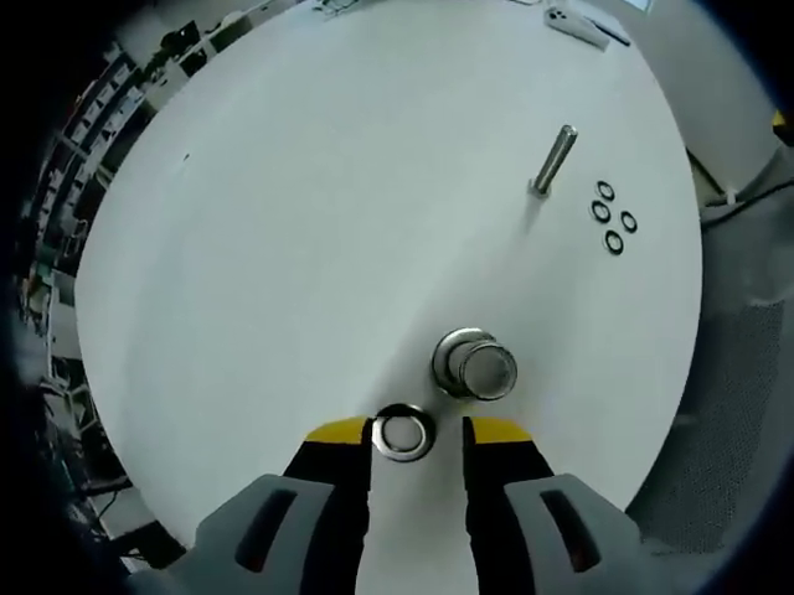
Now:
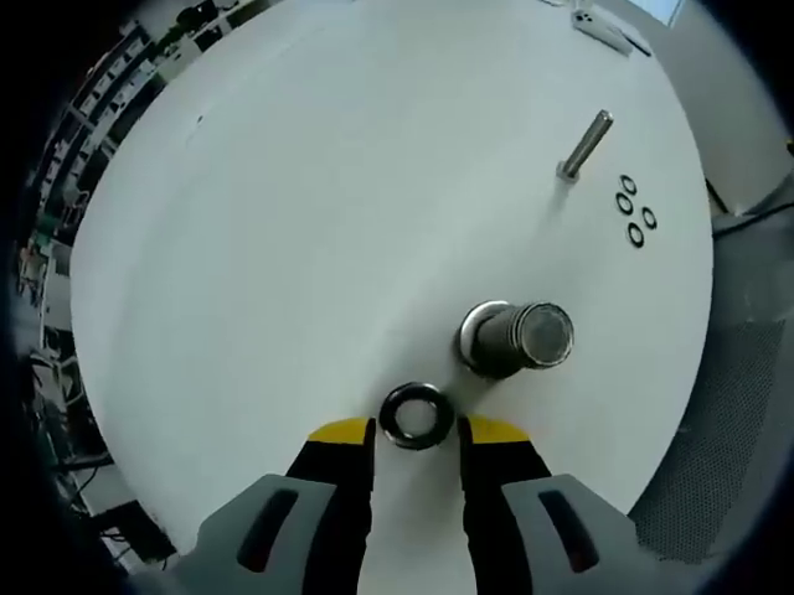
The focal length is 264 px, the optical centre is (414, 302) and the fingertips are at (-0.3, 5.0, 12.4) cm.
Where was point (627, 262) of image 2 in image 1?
[606, 270]
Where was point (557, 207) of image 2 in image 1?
[529, 223]
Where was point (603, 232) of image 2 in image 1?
[579, 242]
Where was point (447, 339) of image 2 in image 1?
[425, 362]
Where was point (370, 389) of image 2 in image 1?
[363, 402]
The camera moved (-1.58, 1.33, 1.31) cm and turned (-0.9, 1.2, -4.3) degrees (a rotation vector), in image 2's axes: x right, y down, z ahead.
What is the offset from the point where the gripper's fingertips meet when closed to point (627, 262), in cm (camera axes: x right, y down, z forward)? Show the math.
In image 1: (606, 270)
Lens distortion: too large to triangulate
Depth ≈ 13.4 cm
Right of the camera ≈ 14.4 cm
Down from the camera ≈ -2.7 cm
Offset = (right, down, depth) − fingertips = (14.4, -2.7, 13.4) − (-0.3, 5.0, 12.4) = (14.7, -7.7, 1.0) cm
If I closed now, would that point be between the fingertips? no
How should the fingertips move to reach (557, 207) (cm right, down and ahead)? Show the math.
In image 1: (529, 223)
Lens distortion: too large to triangulate
Depth ≈ 14.1 cm
Right of the camera ≈ 9.0 cm
Down from the camera ≈ -6.0 cm
Offset = (right, down, depth) − fingertips = (9.0, -6.0, 14.1) − (-0.3, 5.0, 12.4) = (9.3, -11.0, 1.7) cm
If I closed now, would that point be between the fingertips? no
